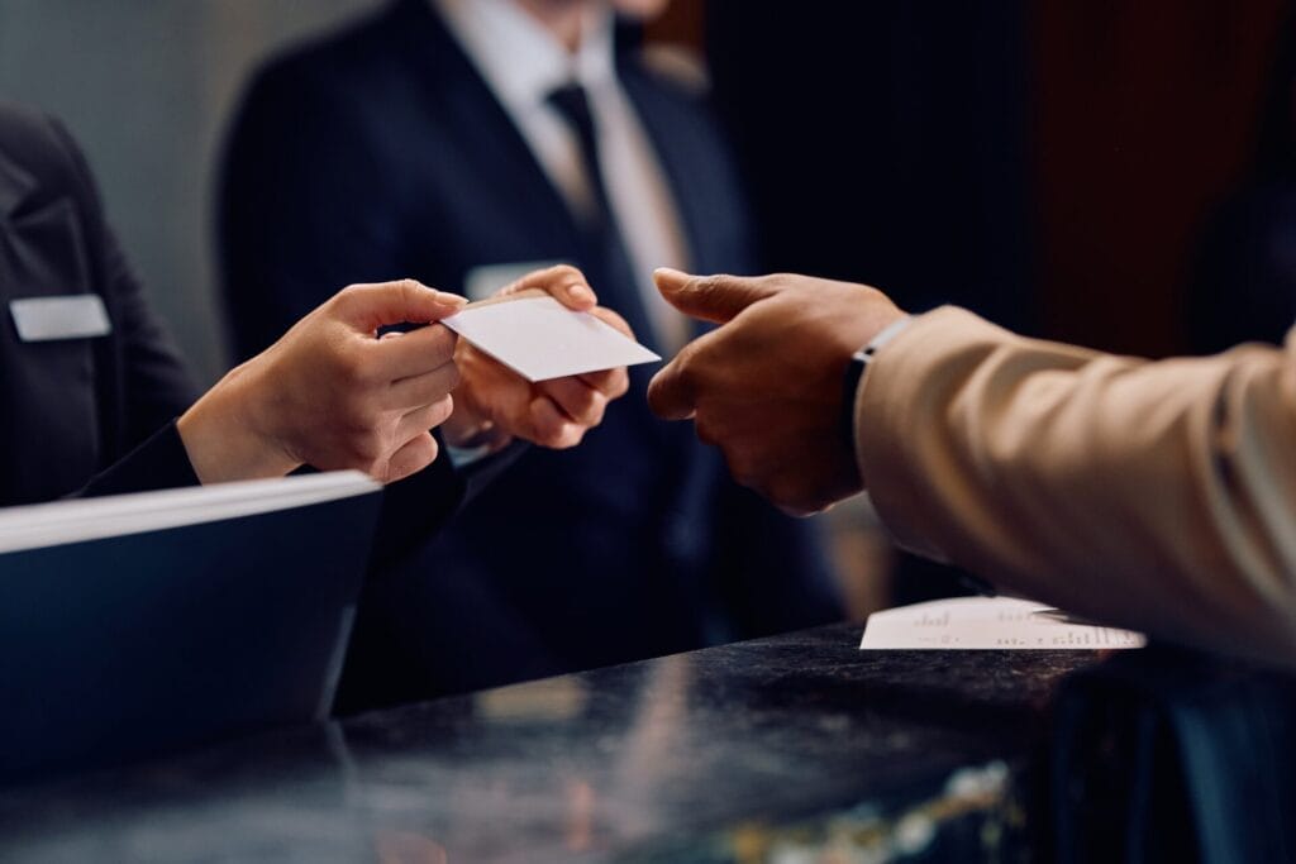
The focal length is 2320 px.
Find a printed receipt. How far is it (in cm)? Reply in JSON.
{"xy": [989, 629], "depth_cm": 111.1}
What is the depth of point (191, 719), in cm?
94.3
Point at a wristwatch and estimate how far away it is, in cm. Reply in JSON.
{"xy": [859, 373], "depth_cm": 100.4}
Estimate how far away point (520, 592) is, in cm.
183.9
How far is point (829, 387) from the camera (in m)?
1.04
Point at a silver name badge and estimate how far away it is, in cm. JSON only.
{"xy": [60, 318], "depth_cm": 139.6}
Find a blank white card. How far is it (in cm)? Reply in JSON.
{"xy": [546, 338], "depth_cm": 112.9}
